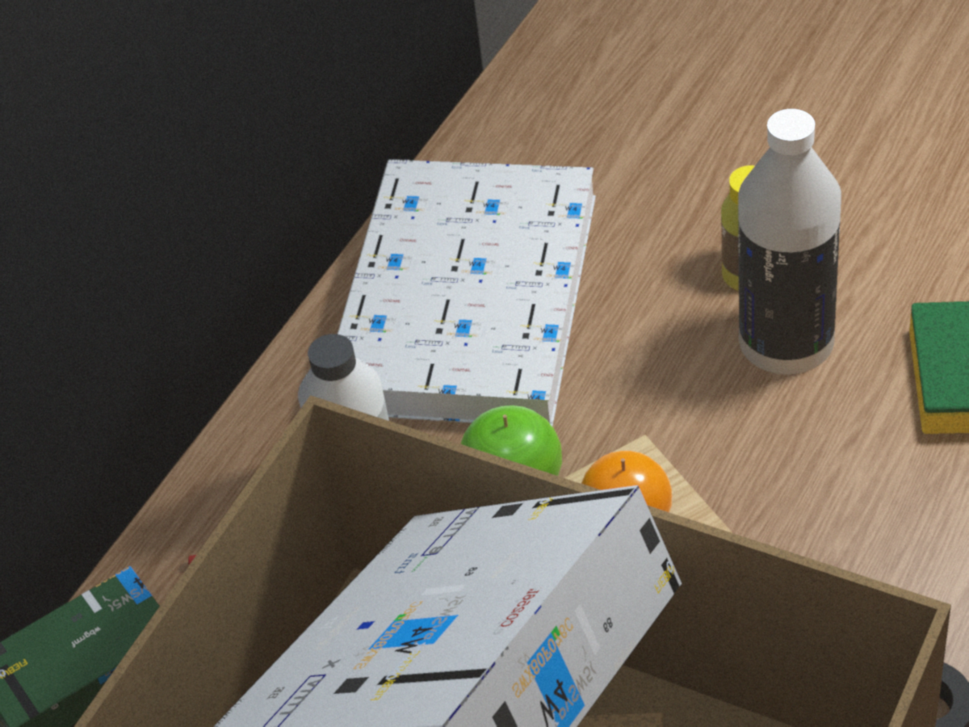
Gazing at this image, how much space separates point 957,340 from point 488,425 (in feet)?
1.10

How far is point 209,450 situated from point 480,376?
0.20m

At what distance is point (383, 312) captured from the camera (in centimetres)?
144.6

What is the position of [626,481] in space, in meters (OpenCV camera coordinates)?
(0.092, 0.077, 1.284)

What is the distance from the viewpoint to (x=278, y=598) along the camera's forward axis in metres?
1.23

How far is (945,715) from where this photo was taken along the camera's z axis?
3.894 feet

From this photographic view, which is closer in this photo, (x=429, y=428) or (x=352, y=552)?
(x=352, y=552)

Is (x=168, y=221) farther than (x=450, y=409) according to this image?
Yes

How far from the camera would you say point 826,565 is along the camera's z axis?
1.08 meters

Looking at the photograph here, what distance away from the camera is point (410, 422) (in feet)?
4.63

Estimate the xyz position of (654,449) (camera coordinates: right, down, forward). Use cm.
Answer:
(11.8, 5.9, 137.1)

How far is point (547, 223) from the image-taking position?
1492 mm

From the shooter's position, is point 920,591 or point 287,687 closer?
point 287,687

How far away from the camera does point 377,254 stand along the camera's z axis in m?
1.49

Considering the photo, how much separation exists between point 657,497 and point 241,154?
71.0cm

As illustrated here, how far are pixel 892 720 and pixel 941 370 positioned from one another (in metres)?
0.40

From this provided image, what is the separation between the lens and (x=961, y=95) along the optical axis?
1.59 meters
